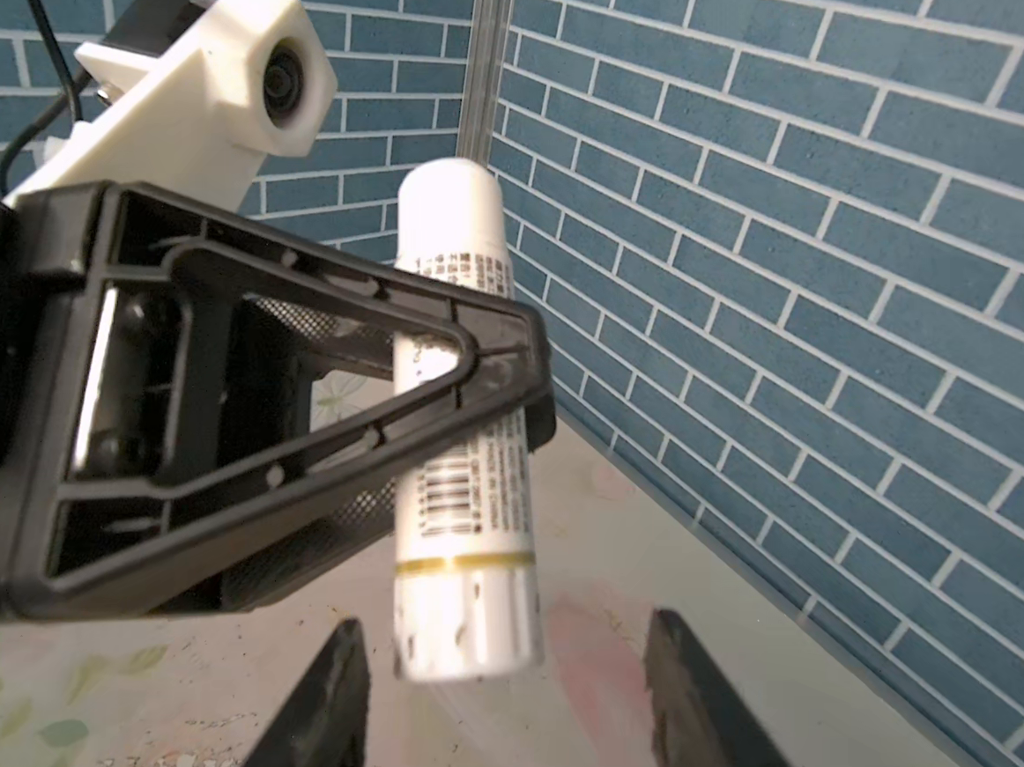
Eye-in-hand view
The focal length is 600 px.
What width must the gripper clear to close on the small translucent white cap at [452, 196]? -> ~2.2 centimetres
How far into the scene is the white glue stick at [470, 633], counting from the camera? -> ~9.4 centimetres
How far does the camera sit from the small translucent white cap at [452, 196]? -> ~12.4 centimetres
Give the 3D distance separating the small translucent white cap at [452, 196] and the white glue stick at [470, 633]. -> ~7.6 centimetres
